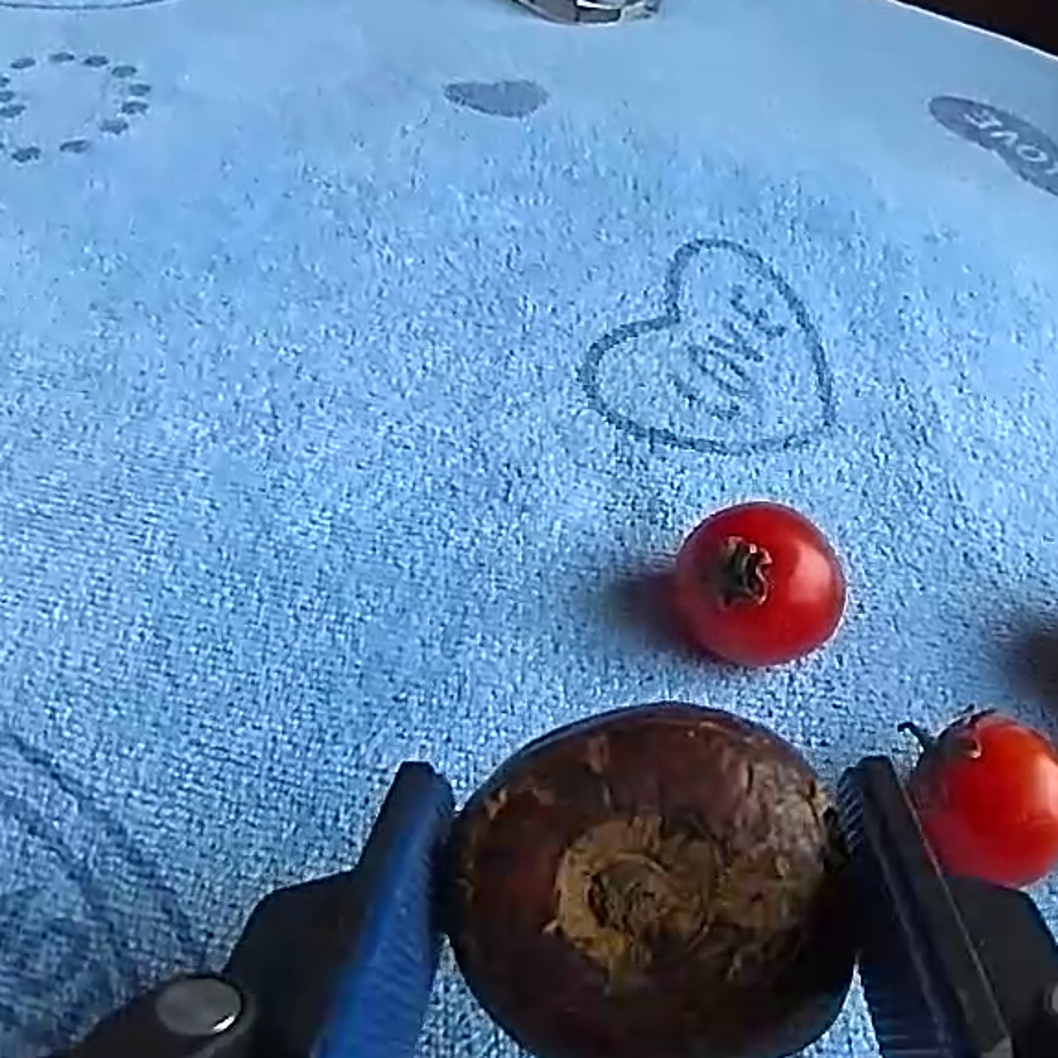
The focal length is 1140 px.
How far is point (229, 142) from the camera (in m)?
0.27
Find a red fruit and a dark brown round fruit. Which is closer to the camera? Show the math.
Red fruit: at (752, 585), depth ~ 17.6 cm
Dark brown round fruit: at (640, 916), depth ~ 9.8 cm
Depths: 9.8 < 17.6
Closer to the camera: dark brown round fruit
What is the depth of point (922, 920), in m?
0.09
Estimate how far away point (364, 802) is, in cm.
15.3
